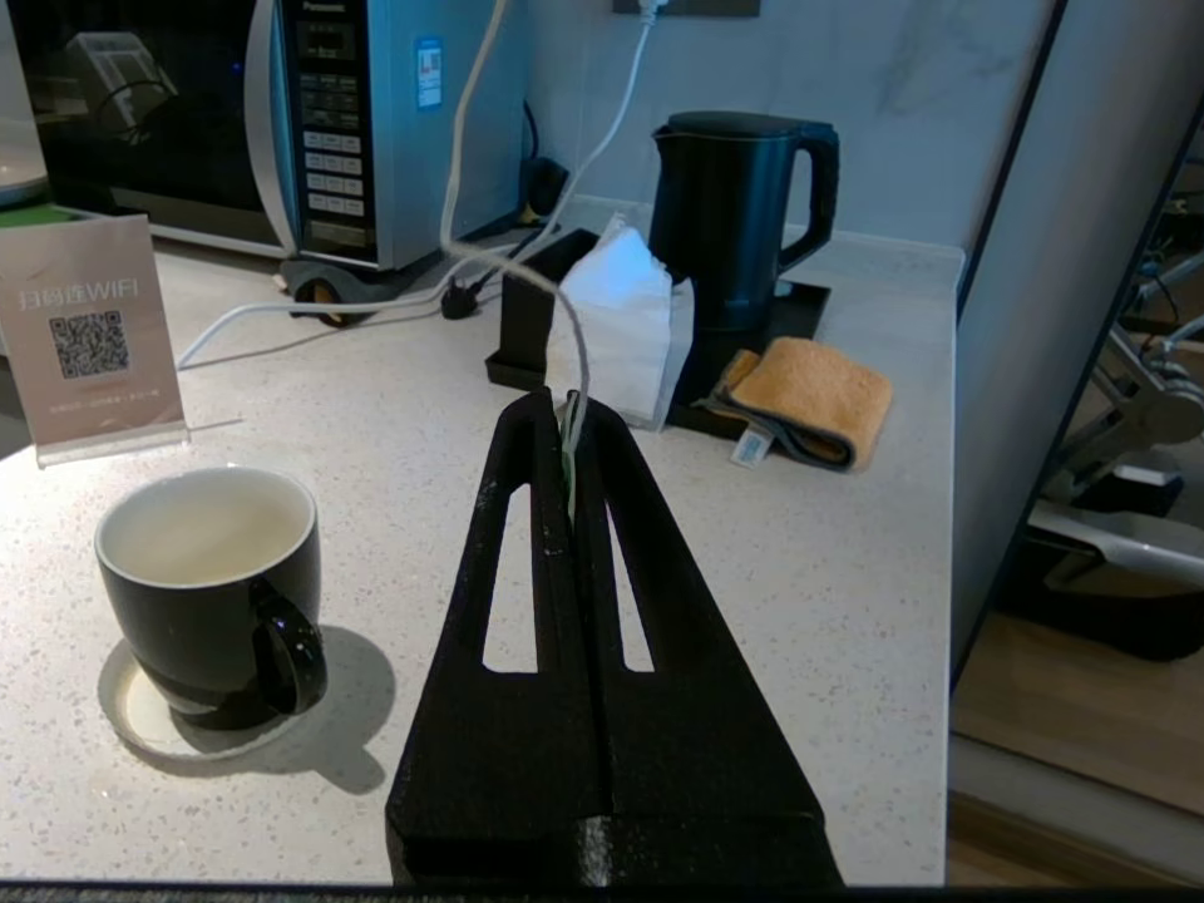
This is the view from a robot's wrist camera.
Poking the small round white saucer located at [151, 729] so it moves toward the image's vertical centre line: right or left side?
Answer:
left
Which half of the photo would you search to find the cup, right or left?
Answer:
left
